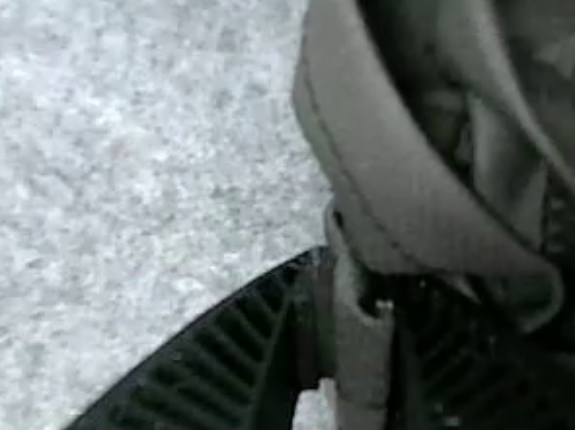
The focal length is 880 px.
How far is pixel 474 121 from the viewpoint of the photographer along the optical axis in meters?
0.10

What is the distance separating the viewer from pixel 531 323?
115 millimetres

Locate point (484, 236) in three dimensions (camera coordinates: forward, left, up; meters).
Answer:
(0.101, -0.023, -0.003)

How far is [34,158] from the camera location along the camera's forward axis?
12.4cm

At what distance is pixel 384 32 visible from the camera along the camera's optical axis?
0.10 m

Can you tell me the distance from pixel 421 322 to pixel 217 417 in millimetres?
28

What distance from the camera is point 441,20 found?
0.338 ft

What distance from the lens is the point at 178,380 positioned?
10.4cm

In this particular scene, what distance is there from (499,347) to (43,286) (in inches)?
2.57

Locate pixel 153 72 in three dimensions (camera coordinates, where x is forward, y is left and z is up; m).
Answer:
(0.118, 0.018, 0.019)

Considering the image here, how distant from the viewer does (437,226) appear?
0.10m

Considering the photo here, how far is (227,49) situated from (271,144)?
0.01m

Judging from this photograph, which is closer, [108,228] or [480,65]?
[480,65]

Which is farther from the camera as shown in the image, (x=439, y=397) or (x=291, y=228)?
(x=291, y=228)

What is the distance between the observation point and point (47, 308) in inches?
5.23

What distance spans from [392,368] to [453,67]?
1.52 inches

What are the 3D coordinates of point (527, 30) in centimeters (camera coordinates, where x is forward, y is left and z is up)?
(10.4, -2.9, 2.2)

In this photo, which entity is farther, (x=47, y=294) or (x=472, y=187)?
(x=47, y=294)

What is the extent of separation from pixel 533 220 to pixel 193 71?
48 mm

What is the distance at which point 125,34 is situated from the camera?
11.6 cm
